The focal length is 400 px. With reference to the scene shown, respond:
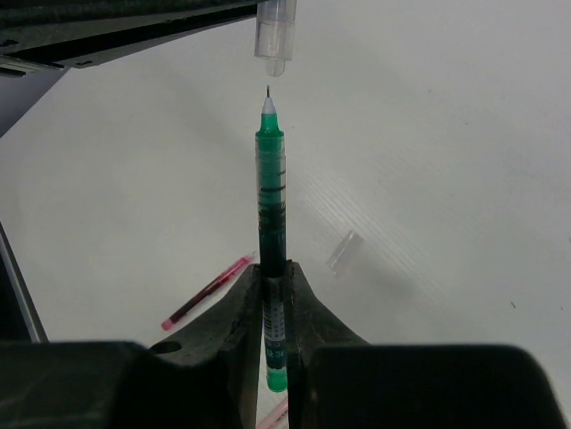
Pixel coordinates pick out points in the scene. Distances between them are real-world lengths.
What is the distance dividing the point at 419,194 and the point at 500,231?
7.4cm

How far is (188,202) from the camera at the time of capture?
1.451ft

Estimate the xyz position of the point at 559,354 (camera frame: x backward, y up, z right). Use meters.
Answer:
(-0.279, -0.101, 0.199)

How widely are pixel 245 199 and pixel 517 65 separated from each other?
0.951ft

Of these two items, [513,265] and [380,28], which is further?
[380,28]

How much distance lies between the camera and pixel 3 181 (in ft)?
1.892

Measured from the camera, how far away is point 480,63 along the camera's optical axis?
374 millimetres

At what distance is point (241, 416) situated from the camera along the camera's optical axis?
0.087m

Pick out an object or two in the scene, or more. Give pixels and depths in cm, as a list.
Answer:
- green pen (271, 178): 12.5 cm
- loose cap (343, 252): 36.0 cm

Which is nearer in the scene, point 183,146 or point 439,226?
point 439,226

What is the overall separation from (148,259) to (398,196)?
0.898 ft

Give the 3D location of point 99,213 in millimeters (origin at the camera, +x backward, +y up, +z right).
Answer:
(-486, 2, -230)

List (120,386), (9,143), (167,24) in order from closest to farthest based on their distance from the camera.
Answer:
1. (120,386)
2. (167,24)
3. (9,143)

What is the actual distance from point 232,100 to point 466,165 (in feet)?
0.887

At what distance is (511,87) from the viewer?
14.02 inches

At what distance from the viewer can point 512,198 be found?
32.5 centimetres

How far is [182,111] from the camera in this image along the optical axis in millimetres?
492

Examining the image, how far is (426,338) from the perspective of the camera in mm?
313
